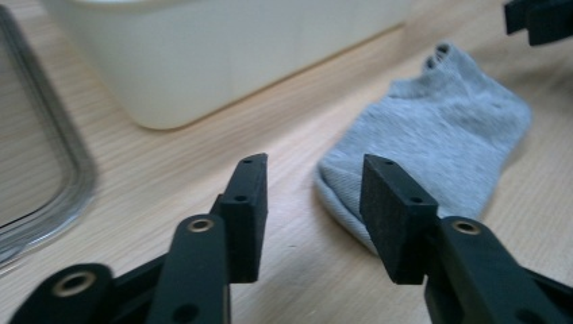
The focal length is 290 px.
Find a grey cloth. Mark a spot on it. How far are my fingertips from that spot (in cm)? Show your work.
Where the fingertips would meet: pixel (311, 181), depth ≈ 11.4 cm
Grey cloth: pixel (446, 124), depth ≈ 17.6 cm
Forward = object depth - fingertip depth = 17.6 - 11.4 = 6.2 cm
Right of the fingertips ≈ 8.7 cm
Down from the fingertips ≈ -3.0 cm
Total distance = √(forward² + right² + down²) = √(6.2² + 8.7² + (-3.0)²) = 11.1 cm
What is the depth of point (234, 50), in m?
0.17
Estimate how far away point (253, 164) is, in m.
0.10
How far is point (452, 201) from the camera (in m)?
0.13
